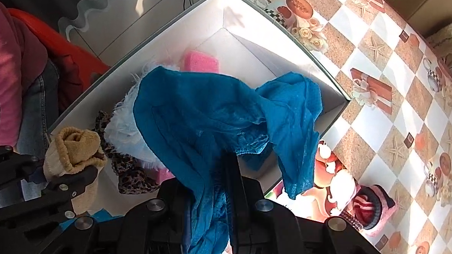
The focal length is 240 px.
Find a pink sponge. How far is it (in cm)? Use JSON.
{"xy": [197, 61], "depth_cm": 30.4}
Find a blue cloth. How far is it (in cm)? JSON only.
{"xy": [188, 116], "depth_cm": 10.4}
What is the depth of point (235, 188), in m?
0.09
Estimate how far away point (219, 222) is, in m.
0.11
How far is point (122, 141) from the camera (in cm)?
20.8
